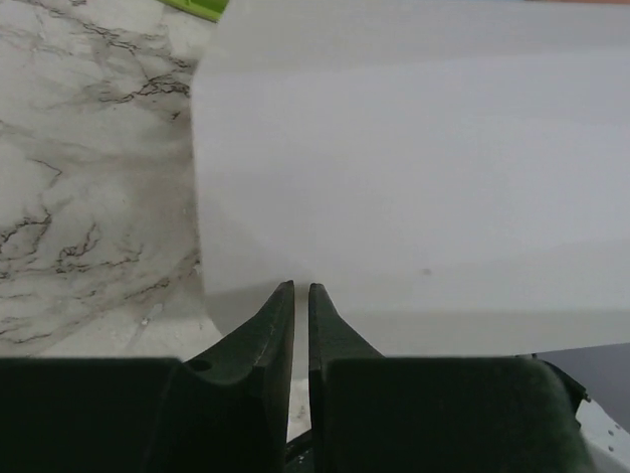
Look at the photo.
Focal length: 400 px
- Please verify whether the lens is less than 30 cm from the spot at pixel <233, 232>. Yes or no?
- Yes.
- I want to know how far the spot at pixel <537, 209> is from the camera.
- ~18 cm.
- How much distance separates the camera from the spot at pixel <595, 377>?
- ~69 cm.
- In this picture, how far from the camera is the spot at pixel <612, 97>?
- ~17 cm.
- camera to the spot at pixel <305, 94> distance pls
- ~16 cm.
- Distance to the spot at pixel <254, 228> exceeds distance to the spot at pixel <328, 341> by how much?
- ~8 cm.
- Measure the spot at pixel <254, 228> to the spot at pixel <233, 232>, straight line.
- ~1 cm.
